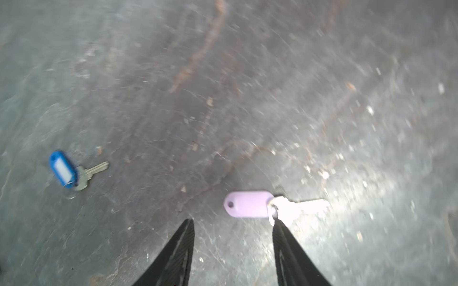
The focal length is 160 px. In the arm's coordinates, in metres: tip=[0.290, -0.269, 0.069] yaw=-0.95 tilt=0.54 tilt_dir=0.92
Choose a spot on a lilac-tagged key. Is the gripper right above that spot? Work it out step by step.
Lilac-tagged key: at (250, 204)
Spot straight below the gripper: (241, 197)
Offset right in the picture ≈ 0.008 m
Offset up in the picture ≈ -0.006 m
Picture right, in the arm's axes = (cos(yaw), sin(yaw)) = (cos(-0.95), sin(-0.95)) = (0.582, -0.813)
Picture up, in the arm's axes = (-sin(yaw), cos(yaw)) = (0.813, 0.582)
Move = offset right × picture right + offset up × picture up = 0.008 × (0.582, -0.813) + (-0.006) × (0.813, 0.582) = (0.000, -0.010) m
Goal = tip + move = (0.290, -0.269) + (0.000, -0.010) = (0.290, -0.279) m
Length of the move = √(0.000² + (-0.010)²) = 0.010 m
Lined up (within 0.02 m)? 0.010 < 0.02, so yes
